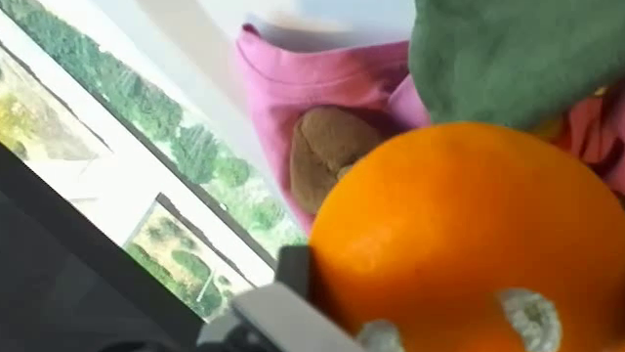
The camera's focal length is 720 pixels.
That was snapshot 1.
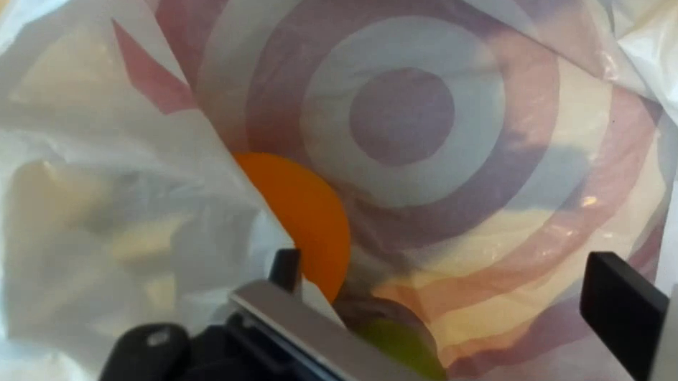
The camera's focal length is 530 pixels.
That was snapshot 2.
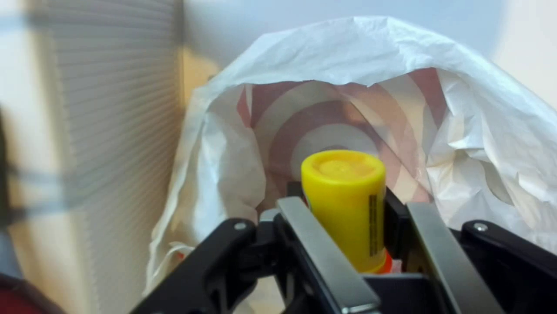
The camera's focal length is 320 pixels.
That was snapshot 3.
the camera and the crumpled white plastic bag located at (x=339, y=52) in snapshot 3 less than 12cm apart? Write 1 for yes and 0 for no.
0

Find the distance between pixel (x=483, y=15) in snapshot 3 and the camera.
About 27.2cm from the camera.

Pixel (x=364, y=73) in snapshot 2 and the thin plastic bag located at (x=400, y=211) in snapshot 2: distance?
I'd say 6.6cm.

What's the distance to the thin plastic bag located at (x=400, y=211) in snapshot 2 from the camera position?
I'd estimate 24.2cm.

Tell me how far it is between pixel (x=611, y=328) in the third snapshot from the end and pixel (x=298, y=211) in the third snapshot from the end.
About 17.1cm.

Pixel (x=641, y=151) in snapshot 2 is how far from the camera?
Close to 22.8cm.

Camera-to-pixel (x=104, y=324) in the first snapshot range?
It's about 106.9cm away.

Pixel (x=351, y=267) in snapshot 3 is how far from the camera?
About 8.7cm.

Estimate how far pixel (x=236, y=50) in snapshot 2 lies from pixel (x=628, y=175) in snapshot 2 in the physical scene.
My estimate is 17.8cm.

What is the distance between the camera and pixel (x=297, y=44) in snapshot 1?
I'd estimate 30.0cm.

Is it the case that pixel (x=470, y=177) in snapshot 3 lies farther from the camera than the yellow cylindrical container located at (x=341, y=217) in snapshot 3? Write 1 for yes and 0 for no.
1

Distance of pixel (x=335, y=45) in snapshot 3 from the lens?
Pixel (x=335, y=45) in snapshot 3 sits about 22.4cm away.

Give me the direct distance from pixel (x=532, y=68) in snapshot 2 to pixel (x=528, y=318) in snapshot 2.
Just about 12.6cm.

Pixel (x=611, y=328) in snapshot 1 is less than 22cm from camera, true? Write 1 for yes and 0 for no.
1

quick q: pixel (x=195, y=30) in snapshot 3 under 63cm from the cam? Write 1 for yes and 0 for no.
1

